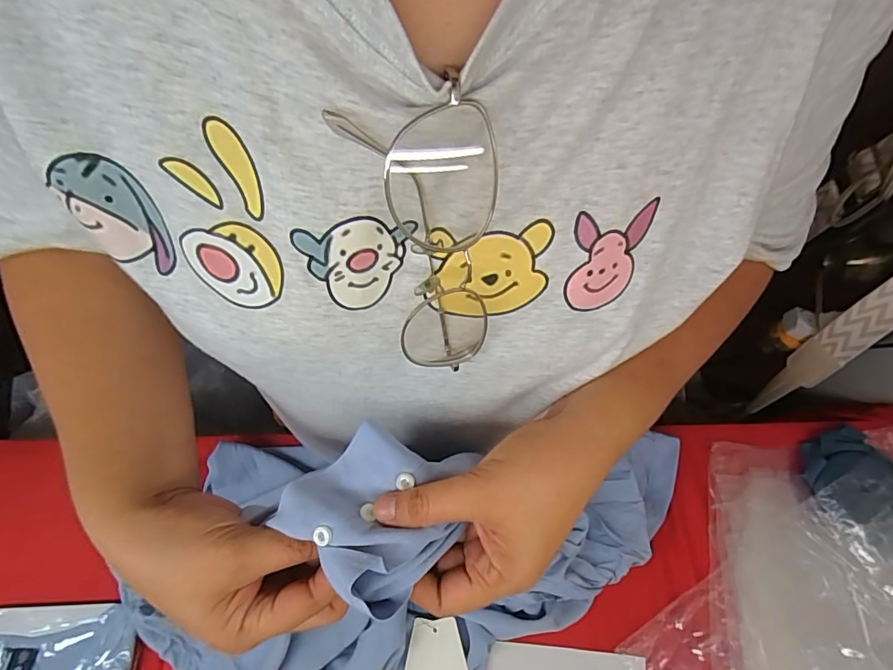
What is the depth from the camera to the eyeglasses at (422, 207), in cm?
21.4
